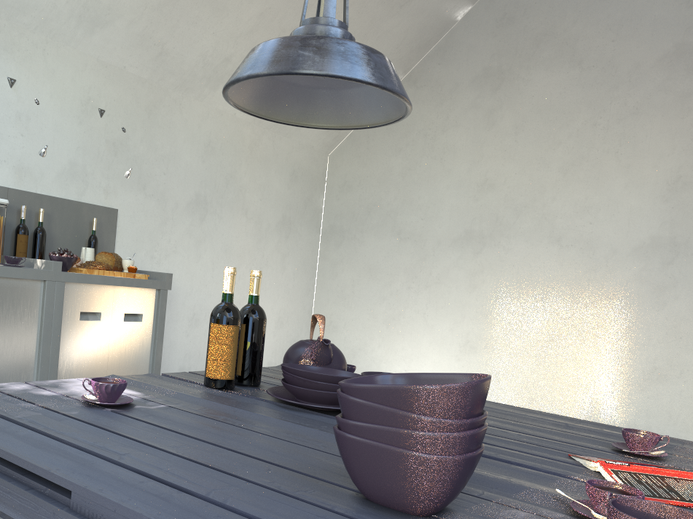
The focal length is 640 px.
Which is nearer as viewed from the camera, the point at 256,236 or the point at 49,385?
the point at 49,385

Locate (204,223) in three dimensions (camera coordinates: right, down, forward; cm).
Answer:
(-106, -28, 473)

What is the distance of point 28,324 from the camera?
9.62 ft

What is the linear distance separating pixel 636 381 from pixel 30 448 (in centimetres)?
448

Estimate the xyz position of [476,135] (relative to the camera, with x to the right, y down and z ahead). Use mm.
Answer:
(1038, -990, 5418)

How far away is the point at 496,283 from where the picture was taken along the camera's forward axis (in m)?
5.21

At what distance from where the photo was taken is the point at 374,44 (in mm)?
5229

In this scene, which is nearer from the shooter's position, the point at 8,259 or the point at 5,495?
the point at 5,495

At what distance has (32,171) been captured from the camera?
350cm

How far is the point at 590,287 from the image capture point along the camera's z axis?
4.87 m

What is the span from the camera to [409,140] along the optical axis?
18.8 feet

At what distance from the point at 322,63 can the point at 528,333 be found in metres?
4.12

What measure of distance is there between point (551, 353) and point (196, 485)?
14.5ft

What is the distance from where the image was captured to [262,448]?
3.83 ft

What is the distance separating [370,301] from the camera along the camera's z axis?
5754mm

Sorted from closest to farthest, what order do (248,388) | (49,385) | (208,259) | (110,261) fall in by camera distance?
(49,385) → (248,388) → (110,261) → (208,259)

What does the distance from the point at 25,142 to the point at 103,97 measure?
0.64 meters

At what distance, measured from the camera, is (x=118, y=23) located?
3.76 metres

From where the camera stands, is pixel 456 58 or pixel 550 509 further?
pixel 456 58

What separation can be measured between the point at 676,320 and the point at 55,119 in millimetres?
4175

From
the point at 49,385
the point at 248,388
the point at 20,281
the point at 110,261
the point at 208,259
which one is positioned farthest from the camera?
the point at 208,259

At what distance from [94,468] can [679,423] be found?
4483mm

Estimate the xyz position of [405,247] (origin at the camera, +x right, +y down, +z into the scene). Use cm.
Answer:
(50, -10, 563)
